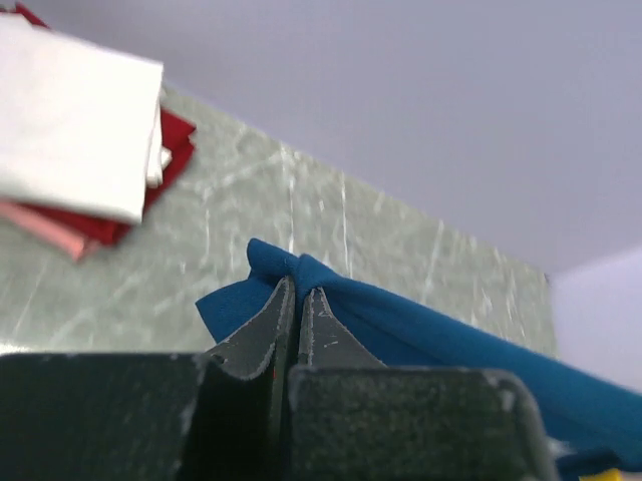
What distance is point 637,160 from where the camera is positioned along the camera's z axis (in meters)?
0.60

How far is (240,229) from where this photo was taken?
561 millimetres

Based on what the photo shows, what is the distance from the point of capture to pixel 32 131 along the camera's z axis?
1.333 feet

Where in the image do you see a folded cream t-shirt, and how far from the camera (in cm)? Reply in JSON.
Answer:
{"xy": [70, 125], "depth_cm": 43.0}

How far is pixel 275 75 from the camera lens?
1.859ft

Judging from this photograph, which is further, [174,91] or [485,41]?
[174,91]

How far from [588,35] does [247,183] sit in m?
0.47

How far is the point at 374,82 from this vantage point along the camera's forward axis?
1.815 ft

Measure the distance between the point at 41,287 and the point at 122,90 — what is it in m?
0.25

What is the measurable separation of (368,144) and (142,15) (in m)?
0.37

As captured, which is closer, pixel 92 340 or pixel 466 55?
pixel 92 340

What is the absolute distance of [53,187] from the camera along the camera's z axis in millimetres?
394

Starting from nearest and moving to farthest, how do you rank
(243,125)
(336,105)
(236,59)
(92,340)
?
(92,340), (236,59), (336,105), (243,125)

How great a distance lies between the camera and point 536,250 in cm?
84.8

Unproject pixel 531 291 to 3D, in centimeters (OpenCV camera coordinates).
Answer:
(47.0, 10.7, 86.6)

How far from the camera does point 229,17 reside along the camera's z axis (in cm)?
50.3

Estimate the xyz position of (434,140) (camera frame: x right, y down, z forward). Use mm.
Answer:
(185, -164, 627)

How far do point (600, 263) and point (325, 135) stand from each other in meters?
0.67
